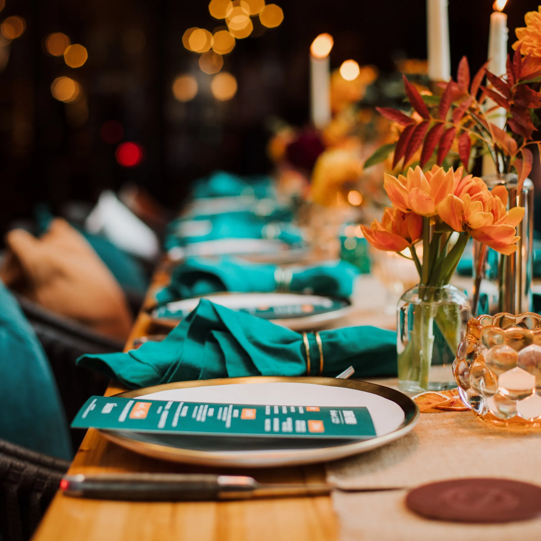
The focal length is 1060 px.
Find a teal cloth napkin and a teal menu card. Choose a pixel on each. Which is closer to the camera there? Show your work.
Teal cloth napkin: at (245, 350), depth ~ 102.1 cm
Teal menu card: at (225, 418), depth ~ 83.8 cm
Comparison: 83.8 < 102.1
Answer: teal menu card
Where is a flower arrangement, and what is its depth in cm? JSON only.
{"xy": [440, 249], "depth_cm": 97.4}
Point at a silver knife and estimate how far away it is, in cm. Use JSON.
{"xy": [187, 487], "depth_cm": 76.4}
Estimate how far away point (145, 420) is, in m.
0.830
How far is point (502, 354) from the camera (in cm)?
86.3
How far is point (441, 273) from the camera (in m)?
0.982
